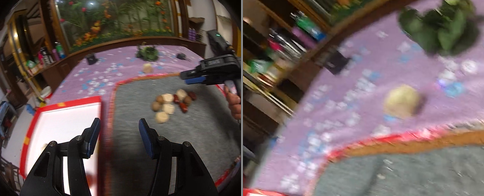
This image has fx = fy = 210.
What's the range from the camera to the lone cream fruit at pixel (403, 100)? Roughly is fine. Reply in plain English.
The lone cream fruit at pixel (403, 100) has a depth from the camera of 24 cm.
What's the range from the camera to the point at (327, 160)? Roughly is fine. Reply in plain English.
The point at (327, 160) has a depth from the camera of 29 cm.
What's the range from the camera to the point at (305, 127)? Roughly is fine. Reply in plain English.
The point at (305, 127) has a depth from the camera of 48 cm.
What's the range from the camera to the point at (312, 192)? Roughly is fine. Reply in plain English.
The point at (312, 192) has a depth from the camera of 27 cm.
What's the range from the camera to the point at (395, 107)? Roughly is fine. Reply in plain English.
The point at (395, 107) has a depth from the camera of 25 cm.
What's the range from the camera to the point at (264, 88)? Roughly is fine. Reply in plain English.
The point at (264, 88) has a depth from the camera of 215 cm.
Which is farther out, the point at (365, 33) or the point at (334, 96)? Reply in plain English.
In terms of distance to the camera, between the point at (365, 33) and the point at (334, 96) the larger belongs to the point at (365, 33).
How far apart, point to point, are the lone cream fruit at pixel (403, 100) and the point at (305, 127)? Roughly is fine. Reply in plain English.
Measured point to point, the lone cream fruit at pixel (403, 100) and the point at (305, 127) are 31 cm apart.
